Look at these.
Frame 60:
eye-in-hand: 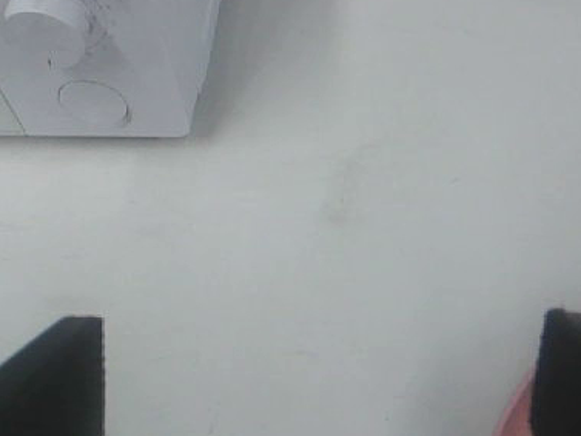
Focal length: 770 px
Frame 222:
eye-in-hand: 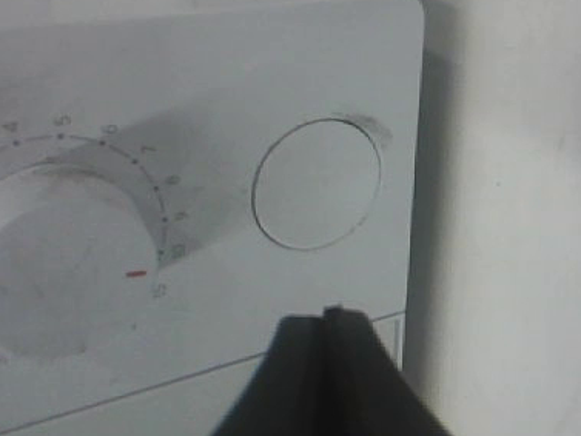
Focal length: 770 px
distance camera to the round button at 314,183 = 189 mm
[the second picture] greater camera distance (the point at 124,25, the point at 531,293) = the point at 531,293
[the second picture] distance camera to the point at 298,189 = 187 mm
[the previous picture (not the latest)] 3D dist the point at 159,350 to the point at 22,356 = 279 mm
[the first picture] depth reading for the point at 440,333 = 368 mm
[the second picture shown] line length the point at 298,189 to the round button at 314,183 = 5 mm
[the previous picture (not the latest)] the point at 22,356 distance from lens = 101 mm
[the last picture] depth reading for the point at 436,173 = 221 mm
